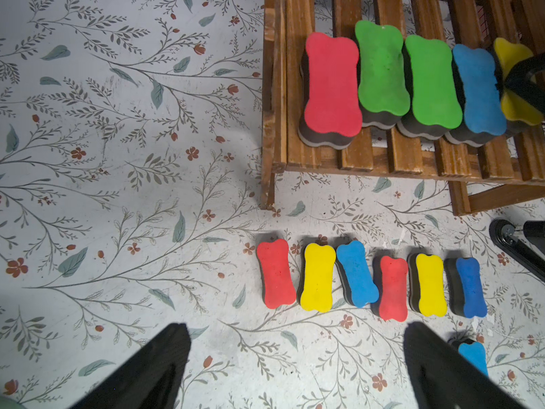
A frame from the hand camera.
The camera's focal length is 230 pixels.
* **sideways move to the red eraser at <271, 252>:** 1.0 in left
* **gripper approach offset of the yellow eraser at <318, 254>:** 6.2 in
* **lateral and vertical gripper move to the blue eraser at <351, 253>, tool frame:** 2.8 in right, 3.5 in down
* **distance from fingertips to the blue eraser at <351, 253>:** 7.9 in
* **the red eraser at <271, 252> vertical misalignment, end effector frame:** 3.0 in down
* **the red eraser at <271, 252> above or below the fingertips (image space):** above
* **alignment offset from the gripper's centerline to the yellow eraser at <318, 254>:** 1.2 in right, 3.4 in down
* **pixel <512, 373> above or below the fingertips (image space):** below
